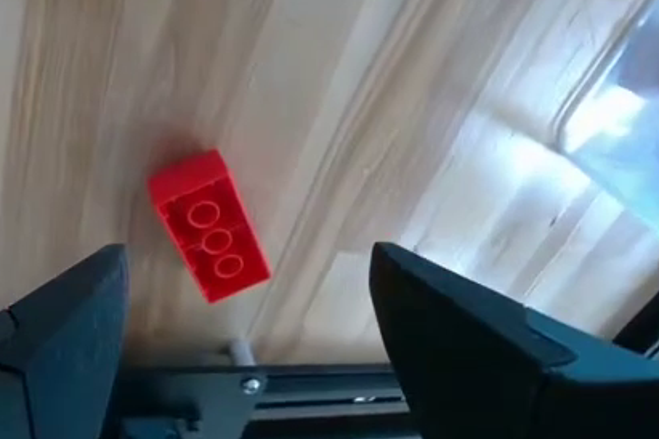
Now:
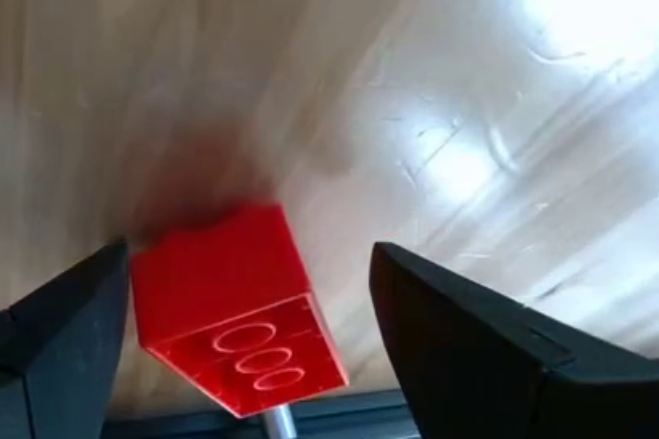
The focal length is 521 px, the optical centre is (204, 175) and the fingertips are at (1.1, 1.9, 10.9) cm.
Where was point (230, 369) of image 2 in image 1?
[199, 245]
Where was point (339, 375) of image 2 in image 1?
[266, 270]
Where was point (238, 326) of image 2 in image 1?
[199, 201]
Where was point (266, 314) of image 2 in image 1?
[212, 194]
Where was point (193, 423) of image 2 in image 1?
[184, 366]
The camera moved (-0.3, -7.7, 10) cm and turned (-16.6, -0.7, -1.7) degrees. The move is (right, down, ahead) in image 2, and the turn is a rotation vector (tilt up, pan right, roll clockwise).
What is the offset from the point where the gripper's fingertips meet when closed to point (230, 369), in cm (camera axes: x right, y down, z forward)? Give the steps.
Same point in image 1: (199, 245)
Lens distortion: small
Without the rotation = (199, 245) rotated by (16.6, 0.7, 1.7) degrees = (206, 93)
Parallax in y = 93 − 369 = -276 px
Pixels from centre = 93 − 175 = -82 px
Depth = (focal length × move down − pixels from centre × move ahead) / parallax = (521 × (-7.7) − (-82) × 10) / (-276) = (-4011.7 − (-820)) / (-276) = -3191.7 / (-276) = 11.6 cm
Right of the camera = (x − centre x) × depth / focal length = (230 − 204) × 11.6 / 521 = 0.6 cm
Down from the camera = (y − centre y) × depth / focal length = (369 − 175) × 11.6 / 521 = 4.3 cm
From the fingertips = (right, down, depth) − fingertips = (0.6, 4.3, 11.6) − (1.1, 1.9, 10.9) = (-0.5, 2.4, 0.7) cm
Would closing now pinch that exact spot? no
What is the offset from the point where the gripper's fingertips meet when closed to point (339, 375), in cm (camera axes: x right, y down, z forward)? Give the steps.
Same point in image 1: (266, 270)
Lens distortion: small
Without the rotation = (266, 270) rotated by (16.6, 0.7, 1.7) degrees = (271, 120)
Parallax in y = 120 − 375 = -255 px
Pixels from centre = 120 − 175 = -55 px
Depth = (focal length × move down − pixels from centre × move ahead) / parallax = (521 × (-7.7) − (-55) × 10) / (-255) = (-4011.7 − (-550)) / (-255) = -3461.7 / (-255) = 13.6 cm
Right of the camera = (x − centre x) × depth / focal length = (339 − 204) × 13.6 / 521 = 3.5 cm
Down from the camera = (y − centre y) × depth / focal length = (375 − 175) × 13.6 / 521 = 5.2 cm
From the fingertips = (right, down, depth) − fingertips = (3.5, 5.2, 13.6) − (1.1, 1.9, 10.9) = (2.4, 3.3, 2.7) cm
Would closing now pinch that exact spot? no
